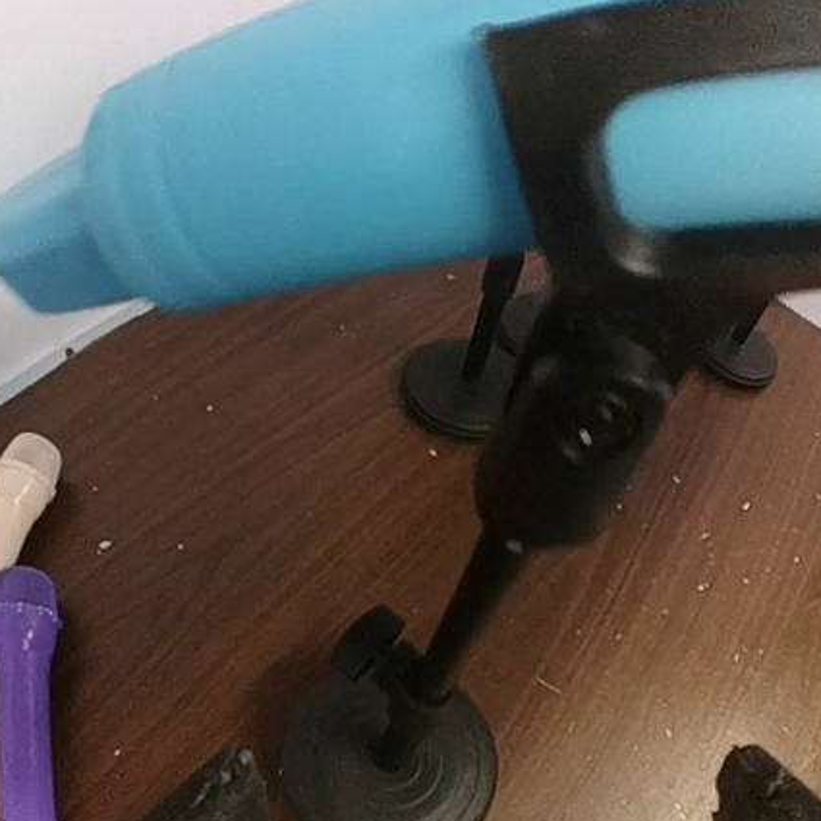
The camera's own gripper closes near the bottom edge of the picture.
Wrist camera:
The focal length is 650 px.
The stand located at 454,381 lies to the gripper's left.
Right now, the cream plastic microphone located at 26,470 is 15.9 inches from the gripper tips.
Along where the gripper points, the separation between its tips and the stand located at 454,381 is 17.2 inches.
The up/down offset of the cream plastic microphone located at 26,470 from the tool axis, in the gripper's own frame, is 2.8 inches down.
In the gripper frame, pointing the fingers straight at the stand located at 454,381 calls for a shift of 1.2 inches to the left and 3.1 inches down.
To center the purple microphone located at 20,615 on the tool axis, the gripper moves 10.6 inches to the left and 4.9 inches down.
